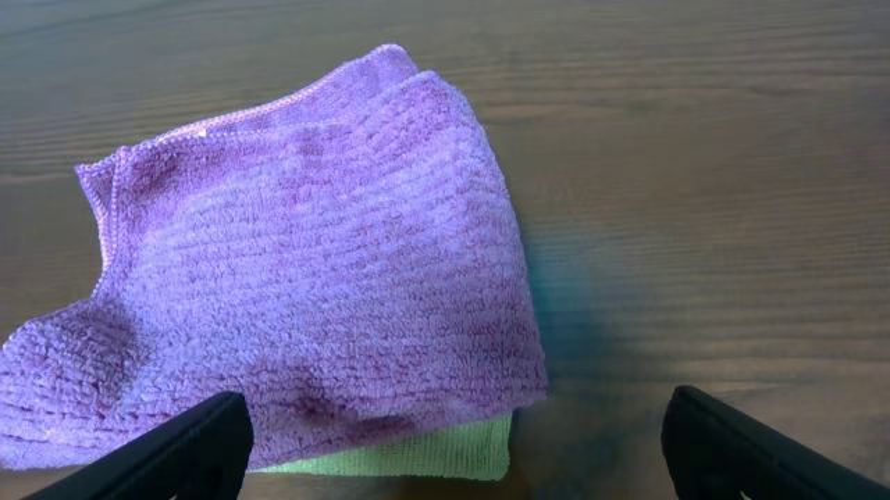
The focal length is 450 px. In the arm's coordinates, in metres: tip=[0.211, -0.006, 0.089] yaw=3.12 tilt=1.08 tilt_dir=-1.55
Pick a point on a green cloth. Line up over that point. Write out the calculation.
Green cloth: at (419, 452)
Spot straight below the gripper: (462, 472)
Error right in the picture ≈ -0.014 m
Error up in the picture ≈ 0.006 m
Picture right, in the arm's axes = (cos(yaw), sin(yaw)) = (cos(3.12), sin(3.12)) = (-1.000, 0.022)
Picture up, in the arm's axes = (-sin(yaw), cos(yaw)) = (-0.022, -1.000)
Move = error right * picture right + error up * picture up = -0.014 * (-1.000, 0.022) + 0.006 * (-0.022, -1.000) = (0.014, -0.006) m
Goal = tip + move = (0.211, -0.006) + (0.014, -0.006) = (0.225, -0.012) m
Distance to move = sqrt(0.014^2 + (-0.006)^2) = 0.015 m
Lined up before the move (within 0.02 m)? 0.015 < 0.02, so yes
